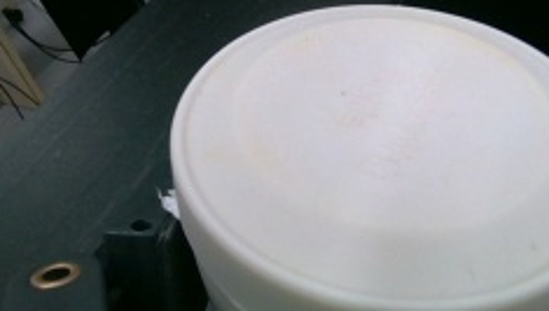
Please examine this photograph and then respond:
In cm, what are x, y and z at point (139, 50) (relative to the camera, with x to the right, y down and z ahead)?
(-9.1, -7.1, 34.9)

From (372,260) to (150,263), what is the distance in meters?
0.034

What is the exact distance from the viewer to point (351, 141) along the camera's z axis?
0.228ft

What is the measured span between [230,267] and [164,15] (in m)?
0.344

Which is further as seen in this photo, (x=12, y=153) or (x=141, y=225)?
(x=12, y=153)

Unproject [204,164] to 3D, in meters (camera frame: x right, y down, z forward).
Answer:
(-0.009, 0.001, 0.067)

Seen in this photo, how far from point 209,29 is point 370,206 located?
312mm

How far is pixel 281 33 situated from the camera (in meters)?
0.085

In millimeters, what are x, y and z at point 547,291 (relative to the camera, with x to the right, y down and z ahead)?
(31, 15, 55)

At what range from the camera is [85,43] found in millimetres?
1546

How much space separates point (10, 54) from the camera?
157.8 cm

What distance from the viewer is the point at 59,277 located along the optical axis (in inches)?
2.90

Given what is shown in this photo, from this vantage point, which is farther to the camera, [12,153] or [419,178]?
[12,153]

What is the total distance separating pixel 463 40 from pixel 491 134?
2.1 cm

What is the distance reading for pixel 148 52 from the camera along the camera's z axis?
346mm

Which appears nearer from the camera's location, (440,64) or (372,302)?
(372,302)

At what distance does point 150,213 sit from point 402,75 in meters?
0.045

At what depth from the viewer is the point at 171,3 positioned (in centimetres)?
38.6

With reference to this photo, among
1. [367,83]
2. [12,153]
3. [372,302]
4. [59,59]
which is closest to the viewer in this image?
[372,302]

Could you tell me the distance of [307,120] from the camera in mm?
72

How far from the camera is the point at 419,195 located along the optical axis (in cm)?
6.3

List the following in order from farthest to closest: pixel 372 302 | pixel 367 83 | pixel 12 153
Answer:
pixel 12 153 > pixel 367 83 > pixel 372 302
